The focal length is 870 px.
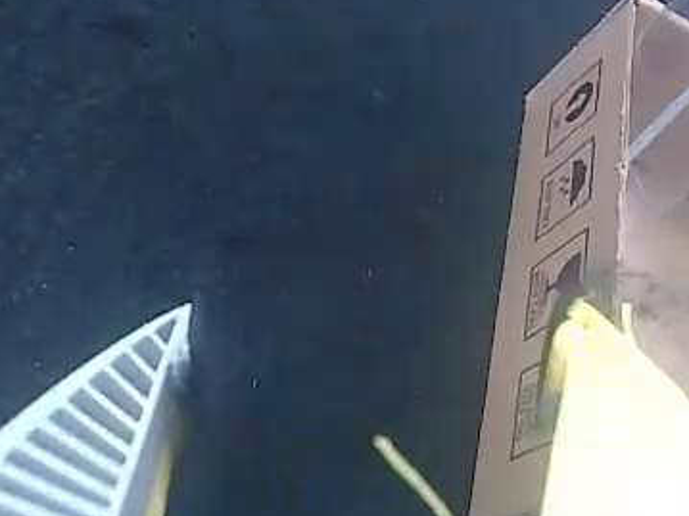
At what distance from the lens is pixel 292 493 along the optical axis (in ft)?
0.659

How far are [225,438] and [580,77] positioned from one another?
0.149 m

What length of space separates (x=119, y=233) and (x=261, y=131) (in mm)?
53

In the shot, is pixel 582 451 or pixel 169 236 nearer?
pixel 582 451

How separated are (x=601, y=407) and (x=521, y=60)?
209 mm

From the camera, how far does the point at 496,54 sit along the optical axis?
0.975ft

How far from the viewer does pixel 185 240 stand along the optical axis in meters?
0.214

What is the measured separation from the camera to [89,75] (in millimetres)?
221

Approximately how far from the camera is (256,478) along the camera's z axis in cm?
19.8

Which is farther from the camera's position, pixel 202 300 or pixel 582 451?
pixel 202 300

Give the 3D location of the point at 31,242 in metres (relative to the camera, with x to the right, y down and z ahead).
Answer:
(-0.072, -0.003, 0.196)

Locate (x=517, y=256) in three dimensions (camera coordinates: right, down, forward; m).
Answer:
(0.048, -0.001, 0.247)

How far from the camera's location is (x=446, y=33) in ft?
0.953

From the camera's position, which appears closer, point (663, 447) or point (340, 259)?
point (663, 447)

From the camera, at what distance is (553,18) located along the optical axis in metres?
0.321

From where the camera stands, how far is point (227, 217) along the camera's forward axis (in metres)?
0.222

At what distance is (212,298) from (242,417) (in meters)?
0.029

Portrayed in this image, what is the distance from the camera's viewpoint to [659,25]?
0.853 feet

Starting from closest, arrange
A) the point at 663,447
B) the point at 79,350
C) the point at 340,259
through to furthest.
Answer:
the point at 663,447 → the point at 79,350 → the point at 340,259

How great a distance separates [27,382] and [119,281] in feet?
0.103

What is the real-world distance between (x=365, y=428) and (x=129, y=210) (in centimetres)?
7.8

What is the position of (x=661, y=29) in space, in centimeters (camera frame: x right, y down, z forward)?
(9.4, -6.8, 26.1)

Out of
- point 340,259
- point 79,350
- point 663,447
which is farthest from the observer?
point 340,259
